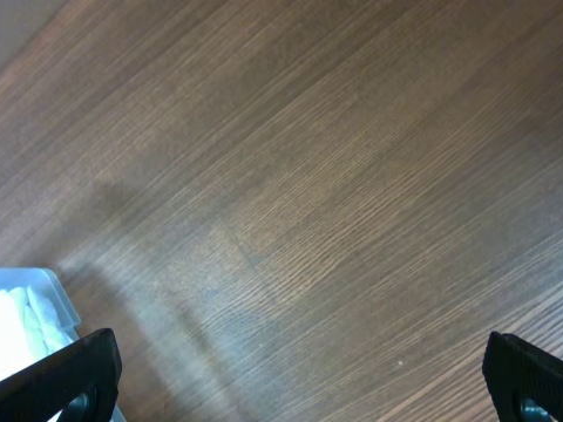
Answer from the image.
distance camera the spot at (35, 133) 421 mm
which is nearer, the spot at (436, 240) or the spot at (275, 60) the spot at (436, 240)
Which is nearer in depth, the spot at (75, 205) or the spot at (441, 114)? the spot at (441, 114)
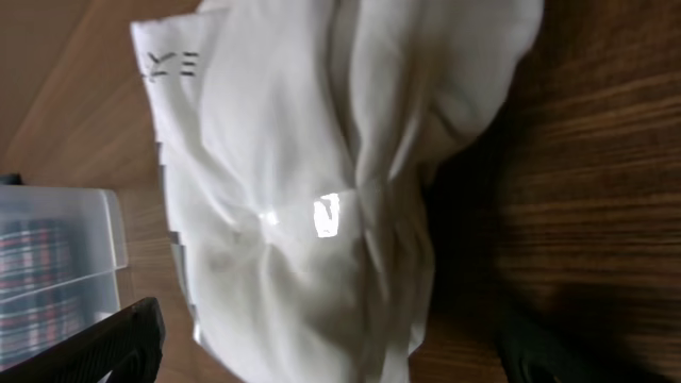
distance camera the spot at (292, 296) 111 mm
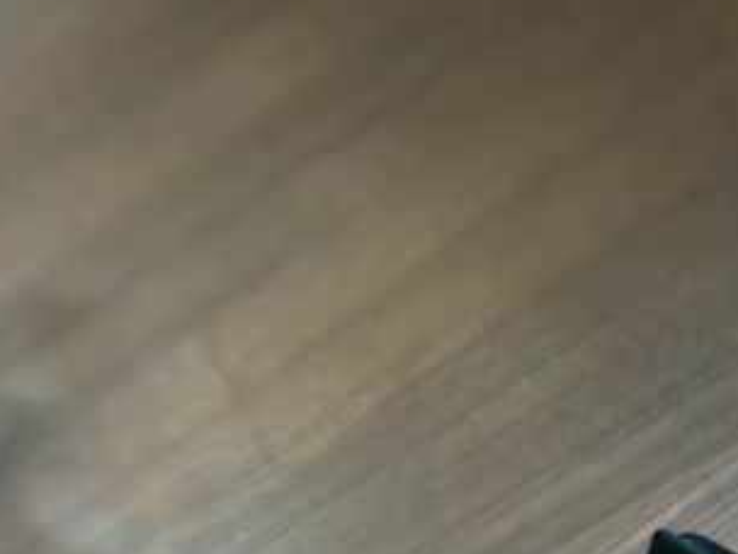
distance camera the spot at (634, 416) 397 mm
